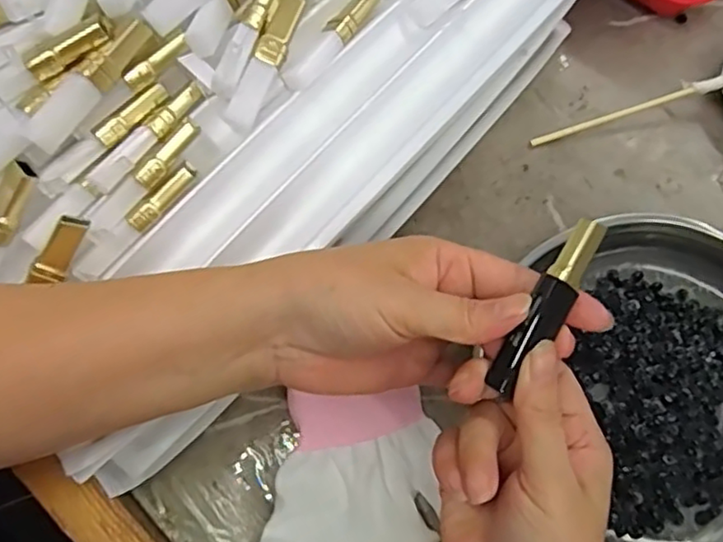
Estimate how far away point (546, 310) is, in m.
0.27
